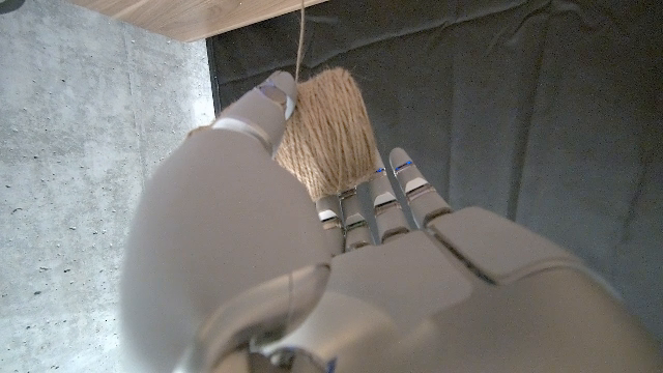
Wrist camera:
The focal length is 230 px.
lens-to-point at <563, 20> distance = 11.4 in
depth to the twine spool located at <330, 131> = 5.1 in
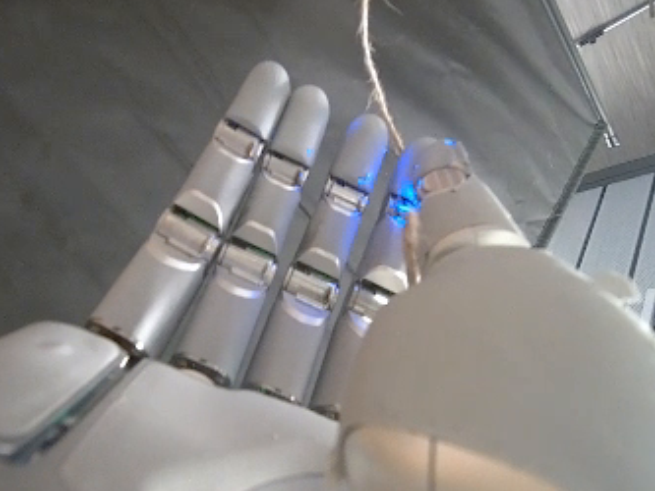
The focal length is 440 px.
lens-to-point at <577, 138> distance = 41.7 in
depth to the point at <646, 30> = 73.7 in
